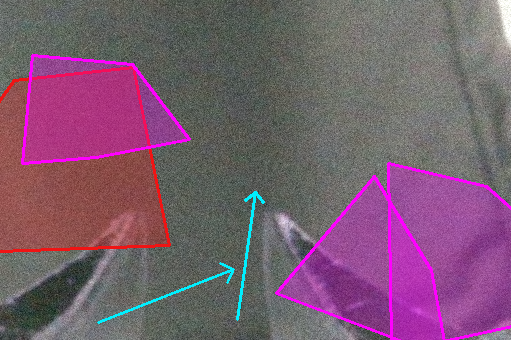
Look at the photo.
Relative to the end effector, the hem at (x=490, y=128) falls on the right.
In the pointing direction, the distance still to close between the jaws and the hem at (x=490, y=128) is 6 cm.
